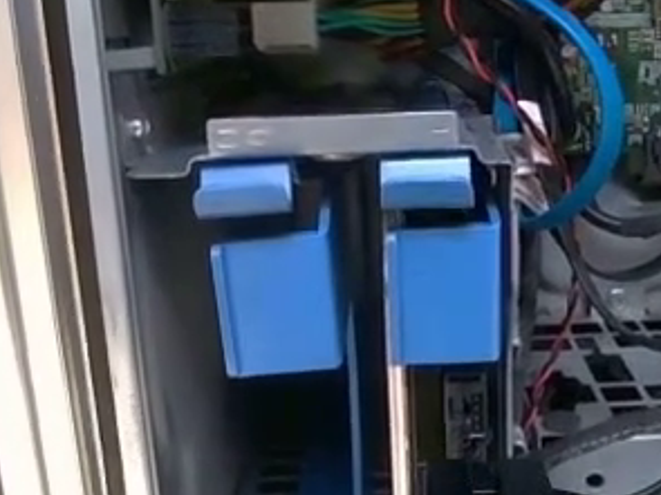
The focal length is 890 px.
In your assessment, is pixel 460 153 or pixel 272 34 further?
pixel 272 34

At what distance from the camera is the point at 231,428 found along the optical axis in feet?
0.802

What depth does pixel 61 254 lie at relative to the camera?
0.337 metres

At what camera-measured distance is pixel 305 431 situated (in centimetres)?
28.4

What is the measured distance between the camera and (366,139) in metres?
0.156

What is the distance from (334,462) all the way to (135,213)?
13.0 centimetres

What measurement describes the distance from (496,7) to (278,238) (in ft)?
0.268

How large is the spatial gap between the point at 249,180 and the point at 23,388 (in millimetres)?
232

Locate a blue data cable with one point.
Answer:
(599, 70)

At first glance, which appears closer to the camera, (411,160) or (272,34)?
(411,160)

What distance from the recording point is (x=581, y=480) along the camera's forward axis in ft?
0.753

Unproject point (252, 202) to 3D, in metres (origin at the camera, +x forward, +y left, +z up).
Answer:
(0.156, 0.013, 0.008)

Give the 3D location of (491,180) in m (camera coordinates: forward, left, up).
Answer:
(0.160, -0.030, 0.012)

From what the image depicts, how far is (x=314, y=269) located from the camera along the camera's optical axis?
0.536ft

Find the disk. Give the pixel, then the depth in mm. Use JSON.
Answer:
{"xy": [422, 413], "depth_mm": 174}

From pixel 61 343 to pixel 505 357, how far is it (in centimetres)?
22.4

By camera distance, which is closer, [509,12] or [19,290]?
[509,12]

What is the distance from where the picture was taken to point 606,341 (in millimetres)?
281

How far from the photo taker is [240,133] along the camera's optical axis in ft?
0.518
